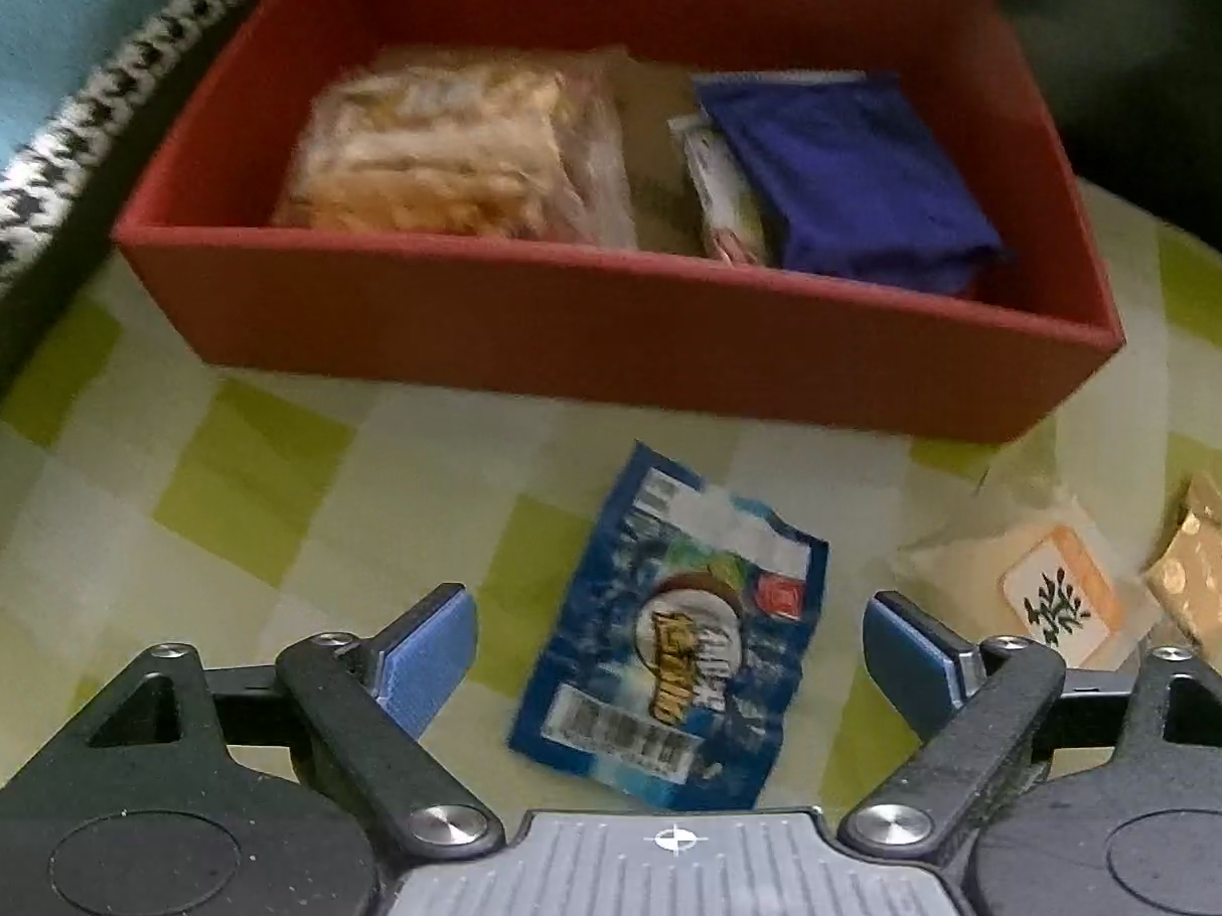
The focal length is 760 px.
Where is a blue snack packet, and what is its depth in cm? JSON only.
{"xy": [662, 688], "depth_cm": 18.4}
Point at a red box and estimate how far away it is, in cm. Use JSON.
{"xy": [450, 310], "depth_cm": 18.5}
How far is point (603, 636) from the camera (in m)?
0.190
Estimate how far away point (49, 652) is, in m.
0.169
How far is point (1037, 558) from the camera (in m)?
0.182
